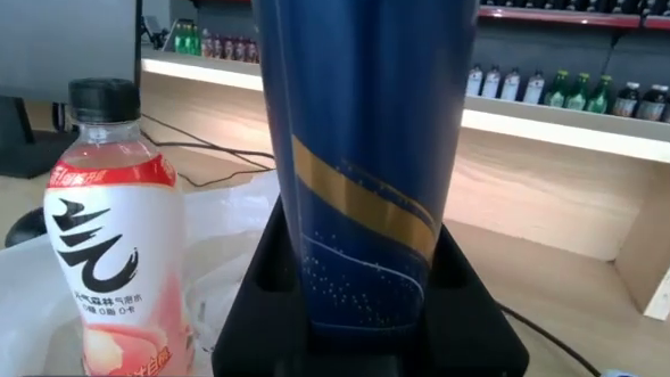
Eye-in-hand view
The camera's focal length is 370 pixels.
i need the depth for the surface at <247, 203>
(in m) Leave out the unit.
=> 0.300
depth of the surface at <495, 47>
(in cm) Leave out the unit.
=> 180.0
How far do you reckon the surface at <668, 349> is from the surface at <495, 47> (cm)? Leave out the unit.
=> 175.4
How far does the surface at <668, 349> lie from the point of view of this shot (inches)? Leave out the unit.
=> 12.7
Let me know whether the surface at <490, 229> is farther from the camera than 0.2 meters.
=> yes
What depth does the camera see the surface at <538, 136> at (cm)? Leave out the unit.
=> 37.7
